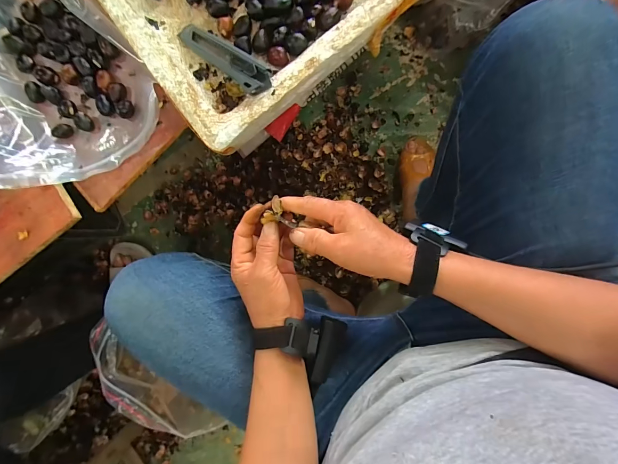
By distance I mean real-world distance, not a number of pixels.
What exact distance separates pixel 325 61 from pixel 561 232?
289 mm

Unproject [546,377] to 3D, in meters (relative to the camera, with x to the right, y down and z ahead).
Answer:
(0.184, 0.113, 0.243)

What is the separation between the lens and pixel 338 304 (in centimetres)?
69.0

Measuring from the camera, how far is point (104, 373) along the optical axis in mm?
499

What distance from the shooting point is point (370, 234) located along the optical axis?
0.951 ft

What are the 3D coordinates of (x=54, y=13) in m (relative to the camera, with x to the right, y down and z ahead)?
(-0.337, -0.289, 0.415)

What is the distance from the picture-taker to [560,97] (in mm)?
264

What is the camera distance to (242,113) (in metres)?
0.351

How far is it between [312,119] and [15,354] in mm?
709

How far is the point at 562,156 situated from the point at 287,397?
340mm

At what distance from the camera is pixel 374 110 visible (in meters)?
0.735

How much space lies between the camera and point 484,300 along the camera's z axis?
0.275 m

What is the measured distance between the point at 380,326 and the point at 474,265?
0.162m

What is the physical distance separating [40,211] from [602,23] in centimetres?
62.2

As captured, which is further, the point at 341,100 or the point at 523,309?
the point at 341,100

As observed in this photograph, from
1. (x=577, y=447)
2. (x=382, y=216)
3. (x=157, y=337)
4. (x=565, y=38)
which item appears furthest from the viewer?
(x=382, y=216)

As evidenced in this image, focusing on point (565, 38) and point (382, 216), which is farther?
point (382, 216)

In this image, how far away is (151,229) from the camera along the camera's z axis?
2.704 feet

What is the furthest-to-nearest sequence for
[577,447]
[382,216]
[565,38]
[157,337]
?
[382,216] > [157,337] > [565,38] > [577,447]

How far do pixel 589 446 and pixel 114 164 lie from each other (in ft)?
1.683

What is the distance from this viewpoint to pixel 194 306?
1.201 feet

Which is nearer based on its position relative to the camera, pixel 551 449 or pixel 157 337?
pixel 551 449

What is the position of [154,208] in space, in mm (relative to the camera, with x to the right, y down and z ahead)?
(-407, -61, 823)
